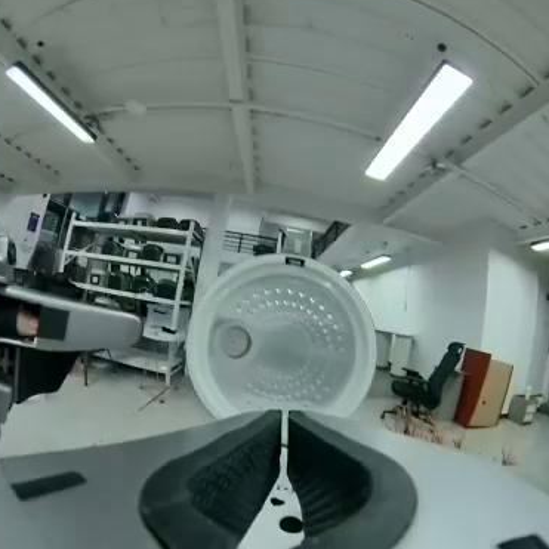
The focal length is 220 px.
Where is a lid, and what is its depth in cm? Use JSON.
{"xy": [280, 335], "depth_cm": 31.1}
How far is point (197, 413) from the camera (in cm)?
202.6
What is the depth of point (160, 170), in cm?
281.9
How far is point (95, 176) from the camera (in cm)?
285.5
